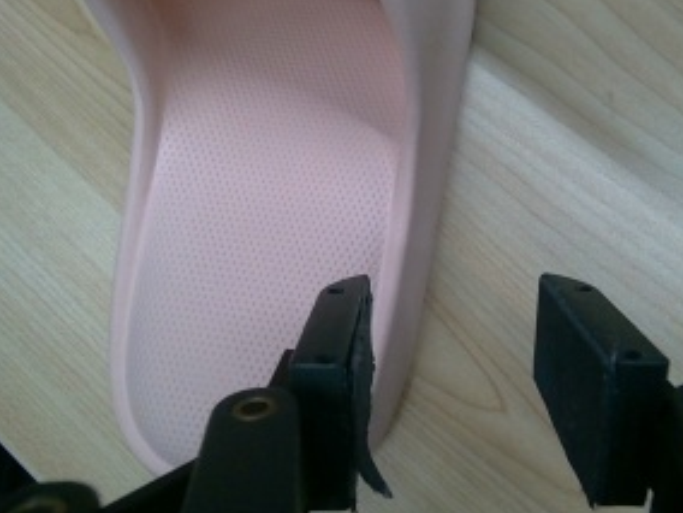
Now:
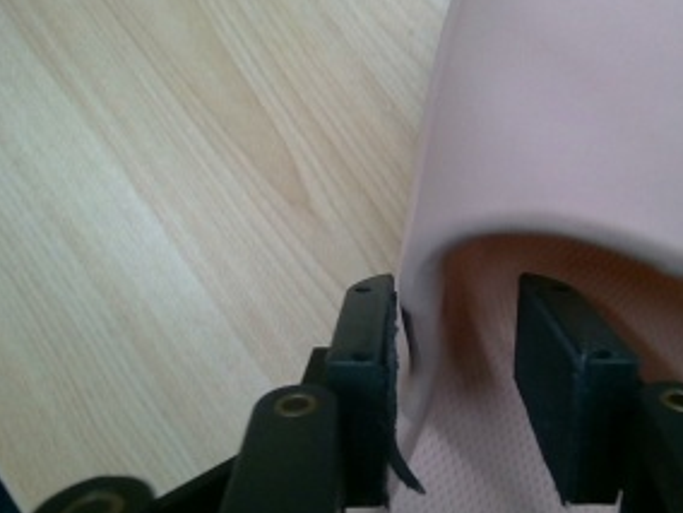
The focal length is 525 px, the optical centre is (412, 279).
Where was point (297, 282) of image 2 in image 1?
[89, 93]
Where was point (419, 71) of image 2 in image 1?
out of view
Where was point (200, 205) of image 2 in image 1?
[2, 49]
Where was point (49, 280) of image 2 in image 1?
out of view
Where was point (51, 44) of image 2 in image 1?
out of view
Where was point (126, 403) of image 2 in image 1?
out of view
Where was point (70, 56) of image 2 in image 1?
out of view
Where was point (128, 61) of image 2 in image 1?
out of view
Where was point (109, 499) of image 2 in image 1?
on the gripper
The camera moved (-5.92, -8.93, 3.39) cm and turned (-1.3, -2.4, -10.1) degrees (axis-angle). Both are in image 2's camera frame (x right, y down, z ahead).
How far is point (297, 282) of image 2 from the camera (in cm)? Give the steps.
Match in image 1: (89, 93)
Lens distortion: small
Corrected for the turn = (89, 93) rotated by (1.3, 2.4, 10.1) degrees = (153, 33)
Shift in y = 33 − 282 = -249 px
Pixels from centre = 33 − 279 = -246 px
Depth = (focal length × move down − pixels from centre × move ahead) ÷ shift = (525 × (-8.93) − (-246) × 3.39) ÷ (-249) = (-4688.25 − (-833.94)) ÷ (-249) = -3854.31 ÷ (-249) = 15.5 cm
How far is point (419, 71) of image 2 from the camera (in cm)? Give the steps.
Match in image 1: out of view, so can't triangulate
Estimated depth ≈ 15.6 cm
